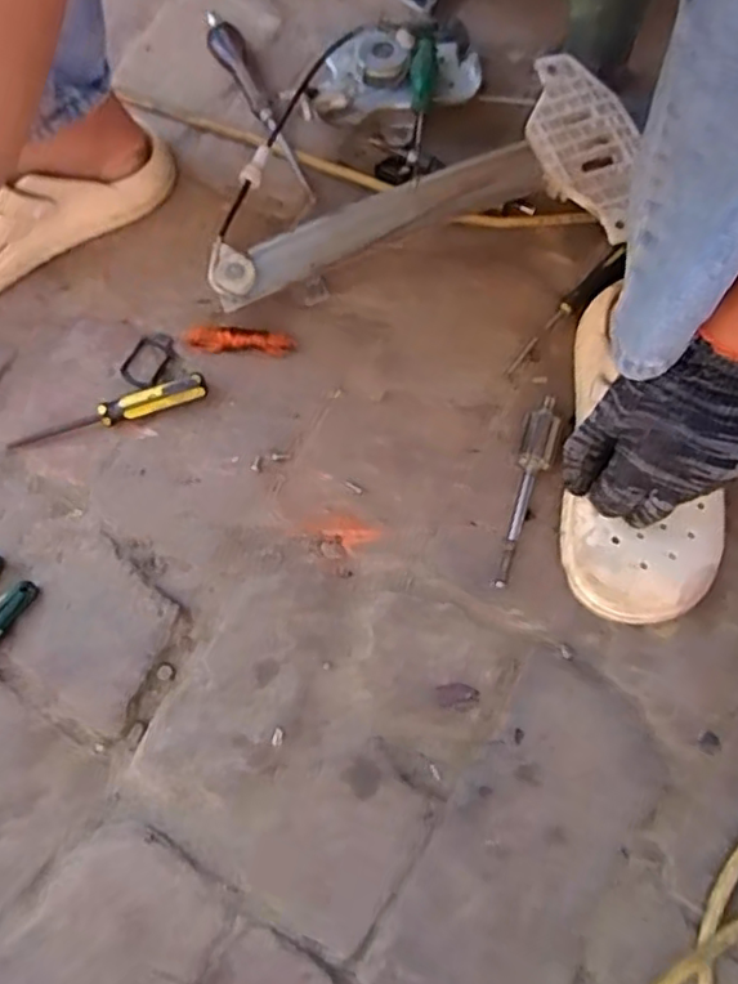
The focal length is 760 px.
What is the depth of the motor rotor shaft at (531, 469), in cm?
55.2
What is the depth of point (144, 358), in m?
0.604
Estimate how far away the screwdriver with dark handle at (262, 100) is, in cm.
66.6
